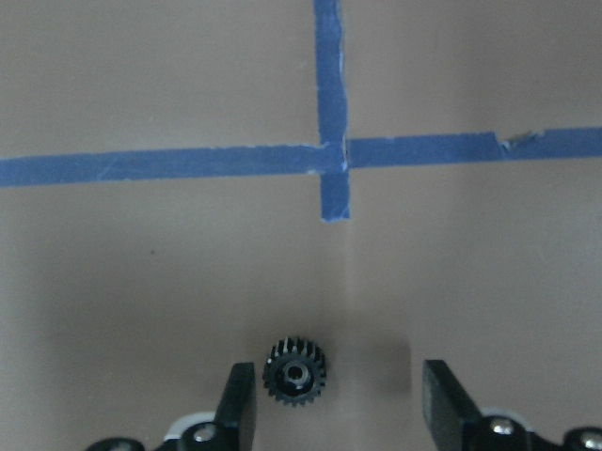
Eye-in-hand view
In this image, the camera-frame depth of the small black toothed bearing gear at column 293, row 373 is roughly 15.2 centimeters.
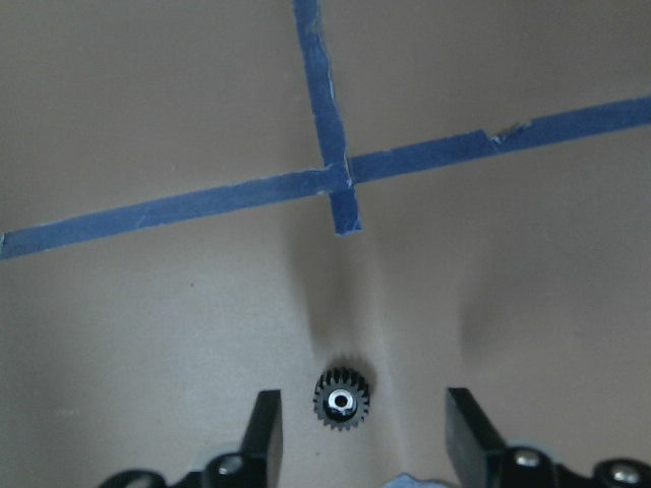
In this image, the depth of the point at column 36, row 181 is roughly 18.4 centimeters.
